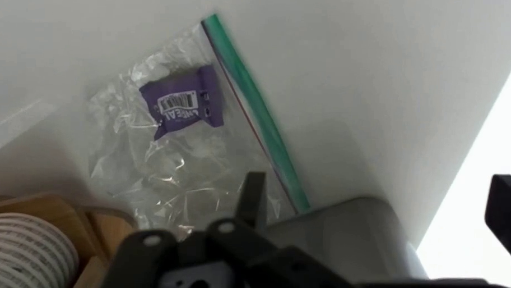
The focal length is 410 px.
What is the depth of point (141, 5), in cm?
31.4
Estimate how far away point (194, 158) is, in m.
0.354
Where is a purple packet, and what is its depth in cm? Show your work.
Location: (184, 97)
Edges: (149, 112), (220, 94)
Apparent size = sqrt((220 - 149)^2 + (112 - 94)^2) = 73 px
Actual size: about 5.9 cm
Depth = focal length * actual size / apparent size = 410 * 5.9 / 73 = 33.1 cm
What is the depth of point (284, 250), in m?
0.098
